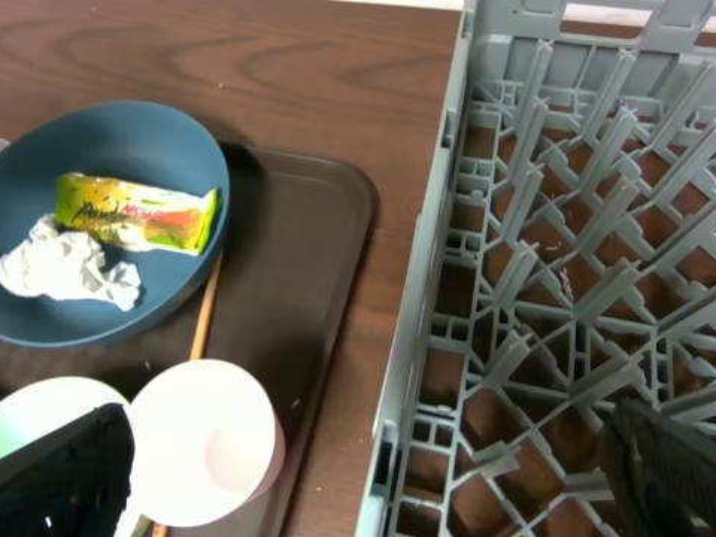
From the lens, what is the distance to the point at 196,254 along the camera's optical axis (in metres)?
0.359

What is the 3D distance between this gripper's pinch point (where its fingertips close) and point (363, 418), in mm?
230

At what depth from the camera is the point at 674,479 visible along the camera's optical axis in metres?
0.075

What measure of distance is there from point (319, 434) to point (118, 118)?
292mm

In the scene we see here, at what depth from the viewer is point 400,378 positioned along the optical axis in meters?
0.226

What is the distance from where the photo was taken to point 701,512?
0.070 m

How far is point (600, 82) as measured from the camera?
393 mm

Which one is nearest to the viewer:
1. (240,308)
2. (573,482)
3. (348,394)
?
(573,482)

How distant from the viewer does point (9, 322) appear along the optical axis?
32.4 cm

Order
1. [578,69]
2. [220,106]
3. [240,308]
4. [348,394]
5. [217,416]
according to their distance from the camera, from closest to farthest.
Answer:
1. [217,416]
2. [348,394]
3. [240,308]
4. [578,69]
5. [220,106]

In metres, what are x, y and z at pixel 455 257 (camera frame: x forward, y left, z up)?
(0.346, -0.070, 0.008)

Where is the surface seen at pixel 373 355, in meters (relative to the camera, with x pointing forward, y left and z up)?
(0.334, -0.011, -0.060)

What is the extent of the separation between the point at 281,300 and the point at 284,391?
67mm

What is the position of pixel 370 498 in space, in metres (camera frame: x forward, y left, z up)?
(0.203, -0.005, -0.097)

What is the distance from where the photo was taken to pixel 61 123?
1.240 feet

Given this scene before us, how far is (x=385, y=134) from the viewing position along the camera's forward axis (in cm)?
41.9

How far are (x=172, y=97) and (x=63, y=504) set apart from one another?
44.5 cm

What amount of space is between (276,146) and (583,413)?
1.022 ft

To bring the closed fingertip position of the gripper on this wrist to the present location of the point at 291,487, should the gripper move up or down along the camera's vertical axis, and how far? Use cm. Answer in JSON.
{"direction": "down", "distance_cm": 9.8}

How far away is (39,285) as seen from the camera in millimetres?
339

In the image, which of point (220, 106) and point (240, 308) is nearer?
point (240, 308)

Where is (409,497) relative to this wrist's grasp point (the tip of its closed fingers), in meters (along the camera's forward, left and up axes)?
(0.185, -0.030, -0.098)

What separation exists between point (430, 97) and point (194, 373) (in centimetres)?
31.8

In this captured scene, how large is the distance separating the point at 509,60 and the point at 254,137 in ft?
0.742

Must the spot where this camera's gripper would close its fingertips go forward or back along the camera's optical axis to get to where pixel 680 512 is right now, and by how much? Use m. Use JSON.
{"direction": "back", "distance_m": 0.020}

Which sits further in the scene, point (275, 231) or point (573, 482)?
point (275, 231)

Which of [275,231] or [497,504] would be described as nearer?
[497,504]
